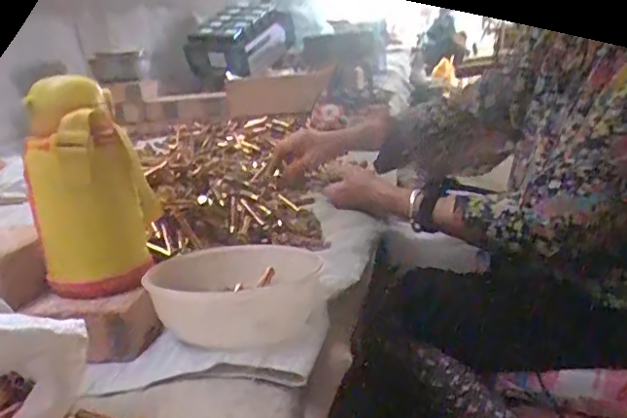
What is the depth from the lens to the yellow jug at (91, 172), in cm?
50.1
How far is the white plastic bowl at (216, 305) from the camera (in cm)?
51.9
